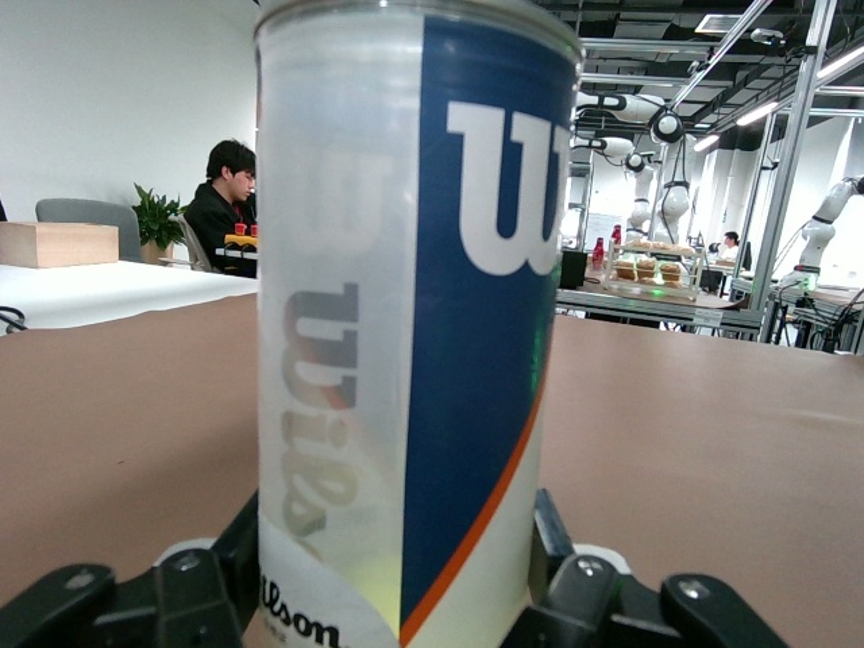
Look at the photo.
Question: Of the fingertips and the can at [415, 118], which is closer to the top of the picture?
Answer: The can at [415, 118].

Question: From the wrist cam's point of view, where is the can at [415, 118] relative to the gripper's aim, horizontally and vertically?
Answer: Right 0.01 meters, then up 0.10 meters.

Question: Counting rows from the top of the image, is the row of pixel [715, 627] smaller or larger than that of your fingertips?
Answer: Larger.

